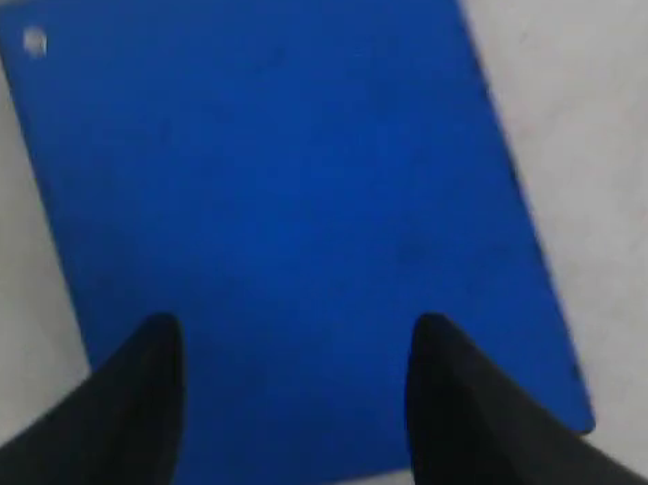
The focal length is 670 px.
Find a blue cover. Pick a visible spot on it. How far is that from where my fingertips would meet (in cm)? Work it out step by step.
Where the fingertips would meet: at (295, 363), depth ≈ 12.0 cm
Blue cover: at (273, 158), depth ≈ 20.2 cm
Ahead = object depth - fingertip depth = 20.2 - 12.0 = 8.2 cm
Right of the fingertips ≈ -0.7 cm
Down from the fingertips ≈ -4.0 cm
Total distance = √(ahead² + right² + down²) = √(8.2² + (-0.7)² + (-4.0)²) = 9.2 cm
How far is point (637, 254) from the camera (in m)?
0.216
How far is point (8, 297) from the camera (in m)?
0.241
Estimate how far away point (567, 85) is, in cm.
21.8
